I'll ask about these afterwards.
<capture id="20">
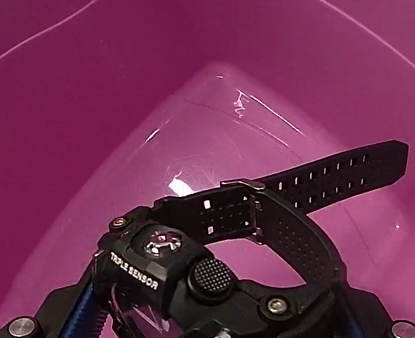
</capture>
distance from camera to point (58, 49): 19.3 centimeters.
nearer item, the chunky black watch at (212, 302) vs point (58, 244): The chunky black watch at (212, 302).
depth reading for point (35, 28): 17.1 centimeters.
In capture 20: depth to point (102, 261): 9.1 centimeters.
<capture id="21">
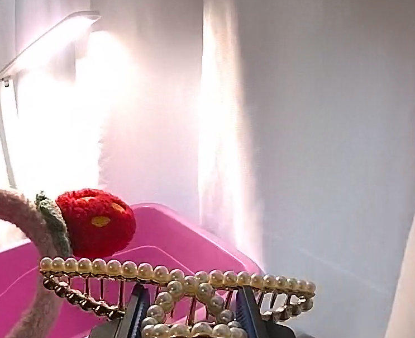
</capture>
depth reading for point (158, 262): 48.8 centimeters.
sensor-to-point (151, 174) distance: 51.0 centimeters.
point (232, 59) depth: 33.1 centimeters.
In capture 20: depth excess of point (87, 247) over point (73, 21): 6.7 centimeters.
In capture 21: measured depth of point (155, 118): 48.7 centimeters.
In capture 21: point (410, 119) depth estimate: 25.7 centimeters.
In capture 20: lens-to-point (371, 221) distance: 22.7 centimeters.
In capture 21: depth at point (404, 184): 27.2 centimeters.
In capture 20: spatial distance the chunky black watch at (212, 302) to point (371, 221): 19.0 centimeters.
